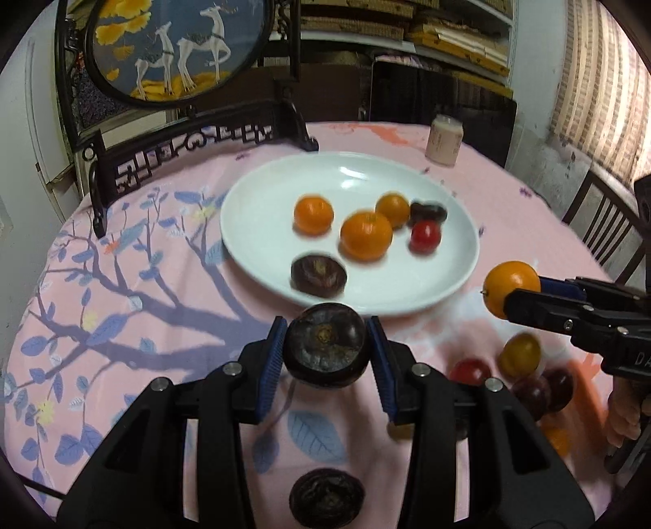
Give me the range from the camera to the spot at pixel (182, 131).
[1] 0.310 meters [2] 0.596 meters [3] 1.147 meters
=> 1
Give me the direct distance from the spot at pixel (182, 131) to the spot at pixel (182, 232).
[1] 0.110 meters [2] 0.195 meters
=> 2
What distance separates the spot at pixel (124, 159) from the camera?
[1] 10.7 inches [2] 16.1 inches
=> 1
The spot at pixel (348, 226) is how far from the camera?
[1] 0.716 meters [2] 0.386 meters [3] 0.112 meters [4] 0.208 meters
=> 4
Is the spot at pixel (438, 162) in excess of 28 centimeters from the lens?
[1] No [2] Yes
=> 2
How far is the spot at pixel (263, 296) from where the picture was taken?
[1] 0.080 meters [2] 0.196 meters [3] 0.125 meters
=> 2
